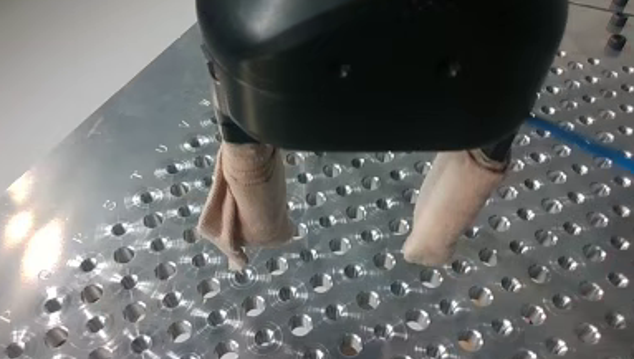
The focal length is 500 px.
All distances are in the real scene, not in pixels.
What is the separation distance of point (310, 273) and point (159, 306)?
60 mm

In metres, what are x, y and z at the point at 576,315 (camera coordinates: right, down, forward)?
(0.101, 0.053, 0.193)

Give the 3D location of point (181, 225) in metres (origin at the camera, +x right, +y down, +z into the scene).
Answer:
(-0.060, 0.020, 0.222)

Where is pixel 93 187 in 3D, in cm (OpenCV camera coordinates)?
(-10.4, 0.4, 23.7)

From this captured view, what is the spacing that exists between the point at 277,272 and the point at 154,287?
0.161ft

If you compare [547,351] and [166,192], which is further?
[166,192]

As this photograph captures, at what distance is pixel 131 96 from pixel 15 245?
0.10 meters

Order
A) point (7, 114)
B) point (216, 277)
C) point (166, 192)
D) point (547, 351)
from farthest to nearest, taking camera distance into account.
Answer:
point (7, 114) > point (166, 192) > point (216, 277) > point (547, 351)

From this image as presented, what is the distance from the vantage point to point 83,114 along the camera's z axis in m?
0.27

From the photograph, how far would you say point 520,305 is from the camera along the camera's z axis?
0.20m

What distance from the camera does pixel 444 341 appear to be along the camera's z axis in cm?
18.5

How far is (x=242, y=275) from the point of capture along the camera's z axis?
0.673ft

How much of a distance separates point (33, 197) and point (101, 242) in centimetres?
4.5

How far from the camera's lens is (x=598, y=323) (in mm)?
190

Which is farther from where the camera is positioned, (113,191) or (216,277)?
(113,191)

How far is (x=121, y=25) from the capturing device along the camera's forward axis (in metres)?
0.34

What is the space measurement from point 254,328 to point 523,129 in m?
0.17

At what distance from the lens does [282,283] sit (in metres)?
0.20

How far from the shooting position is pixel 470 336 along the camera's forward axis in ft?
0.61

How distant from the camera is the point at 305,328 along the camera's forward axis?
0.19 meters

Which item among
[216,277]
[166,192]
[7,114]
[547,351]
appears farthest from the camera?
[7,114]

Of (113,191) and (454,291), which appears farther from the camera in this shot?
(113,191)

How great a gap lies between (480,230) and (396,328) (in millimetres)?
63
